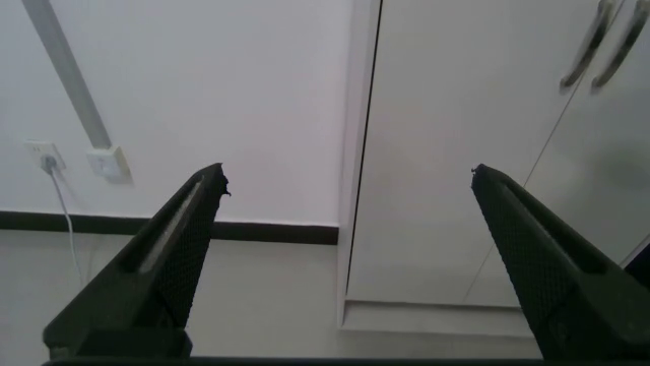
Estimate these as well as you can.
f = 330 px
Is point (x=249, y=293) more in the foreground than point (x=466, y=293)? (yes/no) No
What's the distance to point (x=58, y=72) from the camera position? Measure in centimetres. 57.5 centimeters
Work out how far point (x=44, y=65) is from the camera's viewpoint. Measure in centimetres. 58.2 centimeters
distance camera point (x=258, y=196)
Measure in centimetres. 75.5 centimeters
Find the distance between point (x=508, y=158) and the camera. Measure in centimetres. 40.8 centimeters
